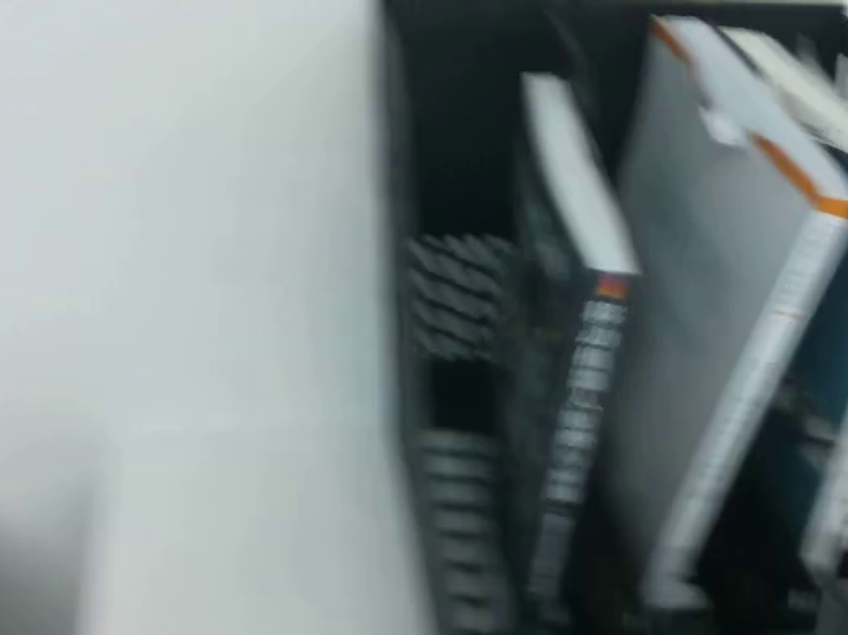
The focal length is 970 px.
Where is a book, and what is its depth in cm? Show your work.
Pixel: (740, 210)
Edge pixels: (651, 606), (764, 85)
Size in pixels = sqrt((764 - 651)^2 + (606 - 85)^2) = 533 px
Actual size ≈ 25.0 cm
Depth = focal length * actual size / size in pixels = 970 * 25.0 / 533 = 45.5 cm
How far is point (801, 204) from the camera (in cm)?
37.4
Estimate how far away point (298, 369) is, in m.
0.608
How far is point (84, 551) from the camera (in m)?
0.669
